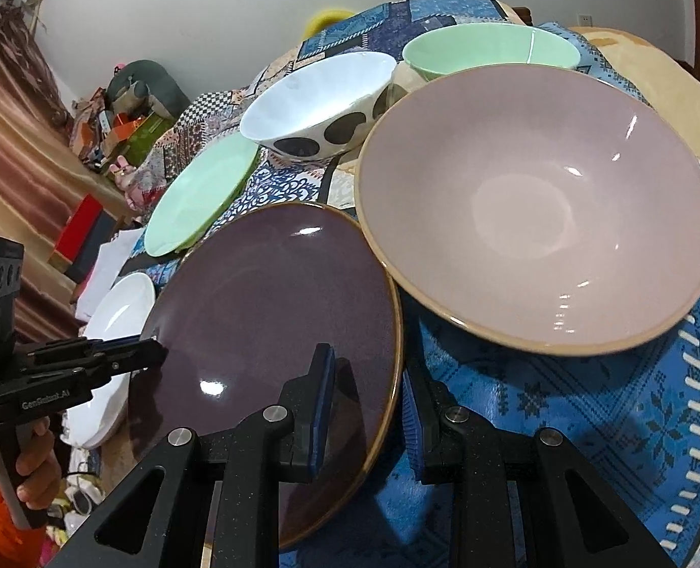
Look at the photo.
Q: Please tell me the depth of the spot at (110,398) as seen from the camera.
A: about 0.216 m
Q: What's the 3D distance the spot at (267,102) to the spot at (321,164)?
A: about 0.115 m
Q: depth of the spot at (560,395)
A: about 0.088 m
